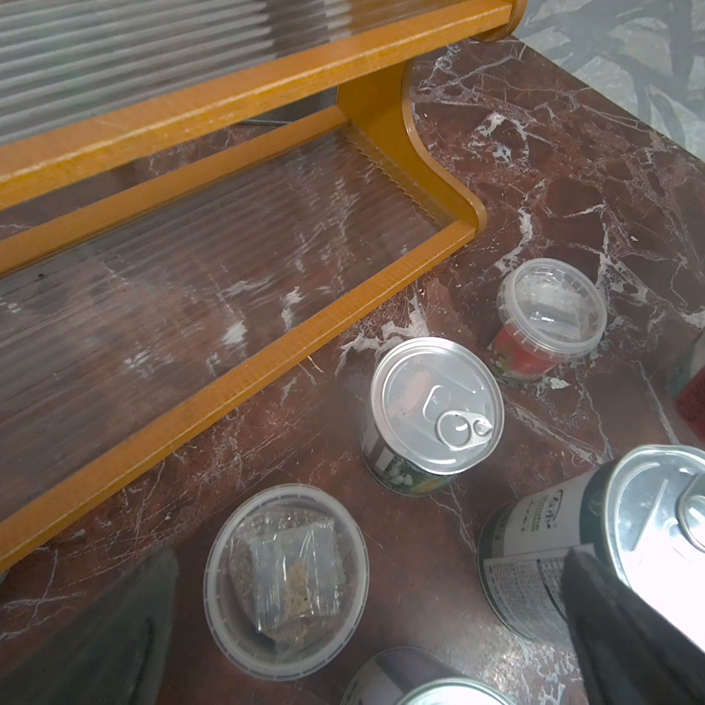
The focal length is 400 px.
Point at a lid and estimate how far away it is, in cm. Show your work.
Position in the image: (435, 392)
Edges: (397, 346), (475, 463)
Size in the image = sqrt((475 - 397)**2 + (463 - 346)**2) = 141 px
Actual size ~ 7.4 cm
Distance = focal length * actual size / size in the image = 400 * 7.4 / 141 = 21.0 cm
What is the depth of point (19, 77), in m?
0.15
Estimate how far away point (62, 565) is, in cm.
21.0
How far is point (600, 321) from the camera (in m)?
0.26
